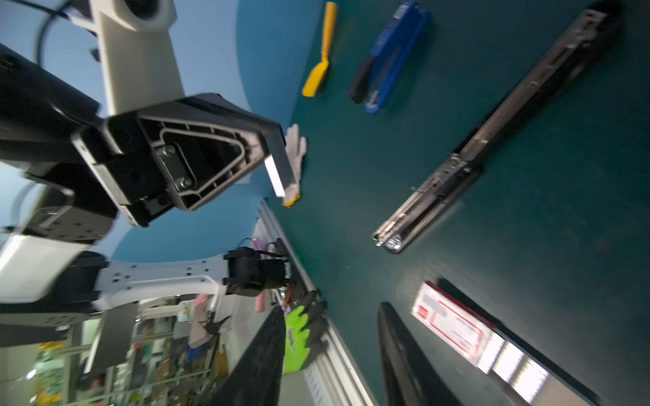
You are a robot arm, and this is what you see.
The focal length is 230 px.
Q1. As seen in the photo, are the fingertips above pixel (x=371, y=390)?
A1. Yes

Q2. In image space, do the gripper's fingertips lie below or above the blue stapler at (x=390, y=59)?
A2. Below

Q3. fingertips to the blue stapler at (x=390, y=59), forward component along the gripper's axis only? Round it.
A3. Roughly 33cm

